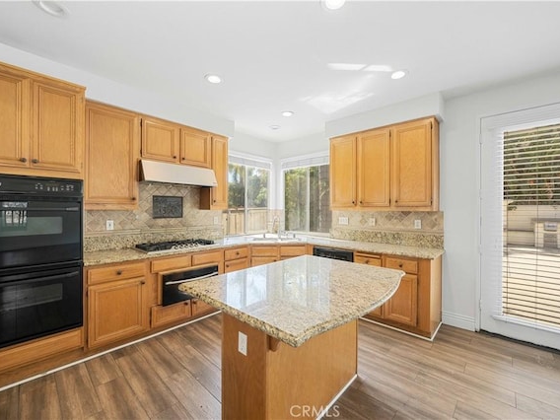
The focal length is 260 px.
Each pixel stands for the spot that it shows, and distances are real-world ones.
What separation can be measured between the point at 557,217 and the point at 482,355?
60.6 inches

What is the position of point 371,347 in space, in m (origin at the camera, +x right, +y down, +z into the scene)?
(0.93, 1.40, 2.61)

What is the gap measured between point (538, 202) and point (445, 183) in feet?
2.80

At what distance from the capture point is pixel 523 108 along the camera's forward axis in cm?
268

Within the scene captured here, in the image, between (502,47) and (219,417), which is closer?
(219,417)

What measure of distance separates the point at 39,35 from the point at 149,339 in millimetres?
2869

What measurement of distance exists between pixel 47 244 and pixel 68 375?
1098 millimetres

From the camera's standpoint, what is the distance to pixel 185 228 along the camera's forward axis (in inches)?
144

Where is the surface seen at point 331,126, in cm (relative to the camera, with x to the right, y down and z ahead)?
(78, -125, 385)

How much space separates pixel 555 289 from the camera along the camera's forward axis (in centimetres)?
251

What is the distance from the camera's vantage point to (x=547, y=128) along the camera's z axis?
2.58 m

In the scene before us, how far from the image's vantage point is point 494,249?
9.36 ft

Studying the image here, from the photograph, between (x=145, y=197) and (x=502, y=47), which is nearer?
(x=502, y=47)

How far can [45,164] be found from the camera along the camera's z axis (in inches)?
84.4

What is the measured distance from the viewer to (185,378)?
2.12 m

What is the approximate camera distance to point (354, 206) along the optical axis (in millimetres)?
3613

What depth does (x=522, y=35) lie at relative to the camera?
1965 mm

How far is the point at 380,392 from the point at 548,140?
2919 mm

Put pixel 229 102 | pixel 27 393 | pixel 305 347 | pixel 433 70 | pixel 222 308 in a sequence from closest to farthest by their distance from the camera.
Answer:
pixel 222 308 < pixel 305 347 < pixel 27 393 < pixel 433 70 < pixel 229 102

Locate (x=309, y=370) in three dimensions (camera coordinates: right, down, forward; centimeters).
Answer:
(18, 101, 161)

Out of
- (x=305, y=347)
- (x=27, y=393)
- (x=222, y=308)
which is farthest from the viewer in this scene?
(x=27, y=393)

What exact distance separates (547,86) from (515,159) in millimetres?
735

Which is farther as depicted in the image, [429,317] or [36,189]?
[429,317]
